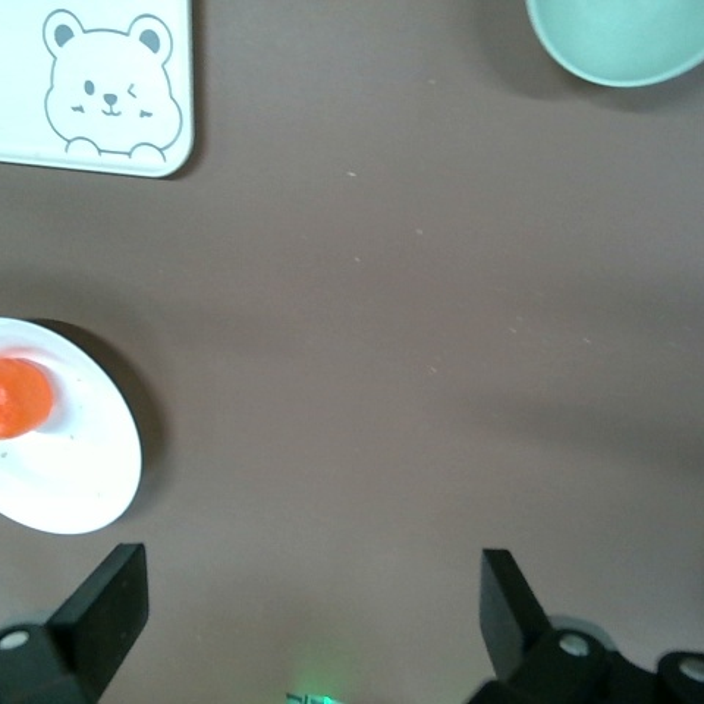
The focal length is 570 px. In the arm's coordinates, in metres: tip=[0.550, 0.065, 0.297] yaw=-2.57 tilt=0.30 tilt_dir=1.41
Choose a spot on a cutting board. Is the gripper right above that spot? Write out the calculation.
Cutting board: pixel (66, 84)
Where the gripper would land: (417, 302)
Gap right in the image ~ -0.272 m
Gap up in the image ~ 0.164 m
Image right, in the arm's axes = (cos(yaw), sin(yaw)) = (cos(-2.57), sin(-2.57)) = (-0.841, -0.541)
Image up, in the arm's axes = (-sin(yaw), cos(yaw)) = (0.541, -0.841)
Move = gap right * image right + gap up * image up = -0.272 * (-0.841, -0.541) + 0.164 * (0.541, -0.841) = (0.317, 0.009) m
New position = tip + move = (0.550, 0.065) + (0.317, 0.009) = (0.867, 0.074) m
Distance to move = sqrt(0.317**2 + 0.009**2) = 0.317 m
Lined up (within 0.02 m)? 0.317 >= 0.02, so no
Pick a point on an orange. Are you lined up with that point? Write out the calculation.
Orange: pixel (5, 396)
Where the gripper would land: (417, 302)
Gap right in the image ~ -0.348 m
Gap up in the image ~ -0.084 m
Image right, in the arm's axes = (cos(yaw), sin(yaw)) = (cos(-2.57), sin(-2.57)) = (-0.841, -0.541)
Image up, in the arm's axes = (-sin(yaw), cos(yaw)) = (0.541, -0.841)
Move = gap right * image right + gap up * image up = -0.348 * (-0.841, -0.541) + (-0.084) * (0.541, -0.841) = (0.247, 0.259) m
New position = tip + move = (0.550, 0.065) + (0.247, 0.259) = (0.797, 0.324) m
Distance to move = sqrt(0.247**2 + 0.259**2) = 0.358 m
Lined up (within 0.02 m)? 0.358 >= 0.02, so no
